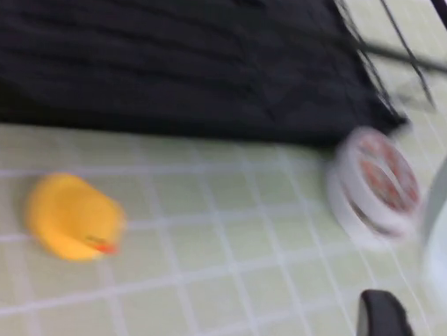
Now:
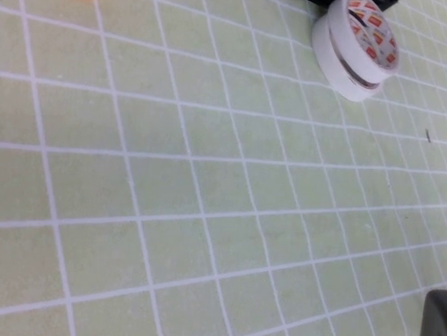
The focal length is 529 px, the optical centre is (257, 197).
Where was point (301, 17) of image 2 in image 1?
[310, 169]
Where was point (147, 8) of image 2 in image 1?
[153, 238]
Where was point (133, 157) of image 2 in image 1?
out of view
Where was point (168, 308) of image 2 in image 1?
out of view
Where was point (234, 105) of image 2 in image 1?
[256, 311]
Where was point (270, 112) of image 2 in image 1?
[294, 302]
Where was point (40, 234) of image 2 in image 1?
out of view
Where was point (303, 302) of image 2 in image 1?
out of view
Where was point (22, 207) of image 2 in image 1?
out of view
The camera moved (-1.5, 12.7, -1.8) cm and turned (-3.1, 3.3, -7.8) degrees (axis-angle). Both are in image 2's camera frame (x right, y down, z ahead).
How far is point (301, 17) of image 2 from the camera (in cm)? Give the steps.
Match in image 1: (310, 169)
Lens distortion: small
Corrected for the turn = (310, 169) rotated by (3.1, -3.3, 7.8) degrees = (285, 146)
Disparity in y = 146 - 17 = 129 px
Pixels from centre = 146 - 197 = -51 px
Depth = (focal length · move down - pixels from centre · move ahead) / disparity = (529 · 12.7 - (-51) · (-1.8)) / 129 = (6718.3 - 91.8) / 129 = 6626.5 / 129 = 51.4 cm
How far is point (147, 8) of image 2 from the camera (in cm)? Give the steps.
Match in image 1: (153, 238)
Lens distortion: small
Corrected for the turn = (153, 238) rotated by (3.1, -3.3, 7.8) degrees = (119, 193)
Disparity in y = 193 - 8 = 185 px
Pixels from centre = 193 - 197 = -4 px
Depth = (focal length · move down - pixels from centre · move ahead) / disparity = (529 · 12.7 - (-4) · (-1.8)) / 185 = (6718.3 - 7.2) / 185 = 6711.1 / 185 = 36.3 cm
